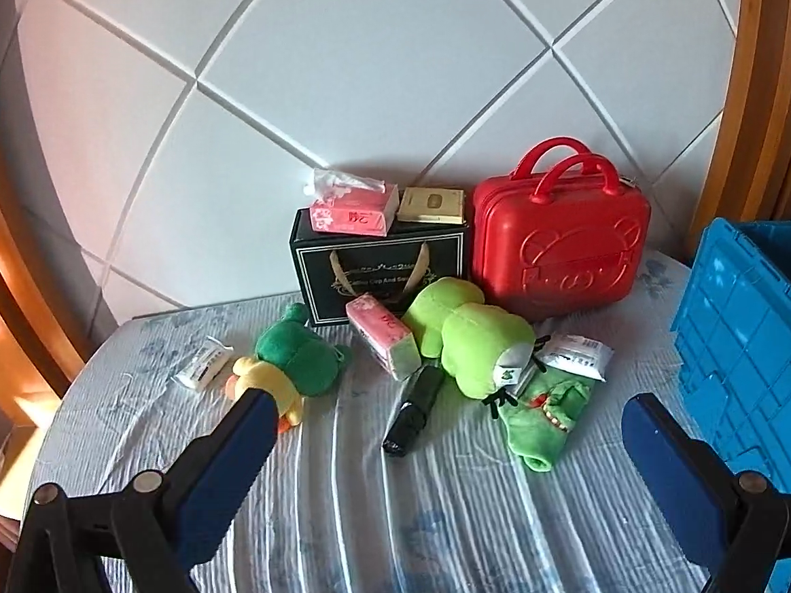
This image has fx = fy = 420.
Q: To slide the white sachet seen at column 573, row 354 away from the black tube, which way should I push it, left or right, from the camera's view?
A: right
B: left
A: A
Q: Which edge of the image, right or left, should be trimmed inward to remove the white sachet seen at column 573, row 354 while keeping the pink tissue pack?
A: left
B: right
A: B
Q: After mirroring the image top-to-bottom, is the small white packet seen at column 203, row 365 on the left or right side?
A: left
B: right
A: A
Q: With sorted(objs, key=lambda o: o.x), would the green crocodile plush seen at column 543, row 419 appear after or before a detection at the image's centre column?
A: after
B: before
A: A
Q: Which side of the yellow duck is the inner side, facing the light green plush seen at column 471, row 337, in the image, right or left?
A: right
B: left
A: A
